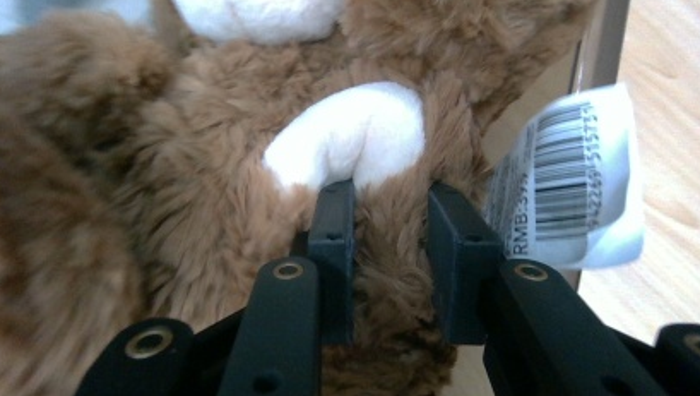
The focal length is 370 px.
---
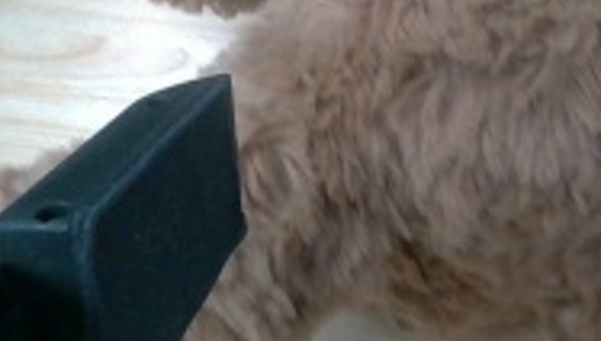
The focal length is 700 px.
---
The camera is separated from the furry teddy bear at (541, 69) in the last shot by 13.6 centimetres.
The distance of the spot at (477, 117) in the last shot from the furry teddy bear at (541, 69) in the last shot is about 1.7 centimetres.
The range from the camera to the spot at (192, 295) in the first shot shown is 9.8 centimetres.
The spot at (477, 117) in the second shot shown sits 14.1 centimetres from the camera.
